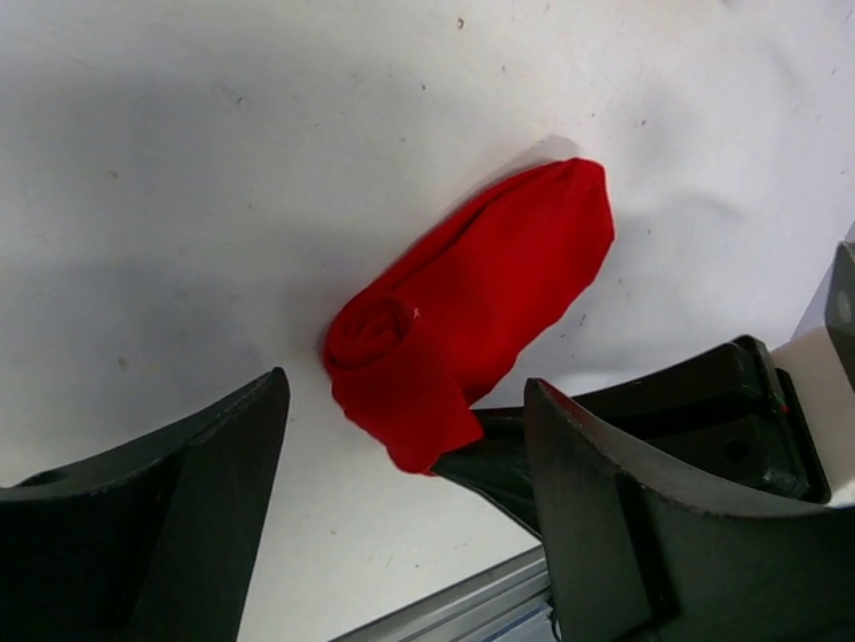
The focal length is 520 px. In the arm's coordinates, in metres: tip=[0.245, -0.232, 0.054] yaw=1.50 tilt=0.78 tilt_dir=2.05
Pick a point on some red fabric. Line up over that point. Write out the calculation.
Red fabric: pixel (432, 335)
Spot straight below the gripper: (327, 328)
Gap right in the image ≈ 0.029 m
Gap up in the image ≈ -0.004 m
Image right, in the arm's axes = (cos(yaw), sin(yaw)) = (cos(1.50), sin(1.50)) = (0.071, 0.997)
Image up, in the arm's axes = (-sin(yaw), cos(yaw)) = (-0.997, 0.071)
Move = gap right · image right + gap up · image up = 0.029 · (0.071, 0.997) + (-0.004) · (-0.997, 0.071) = (0.006, 0.029) m
Target = tip + move = (0.245, -0.232) + (0.006, 0.029) = (0.251, -0.203) m
Distance to move = √(0.006² + 0.029²) = 0.030 m
Lined up to begin with (within 0.02 m)? 0.030 ≥ 0.02, so no
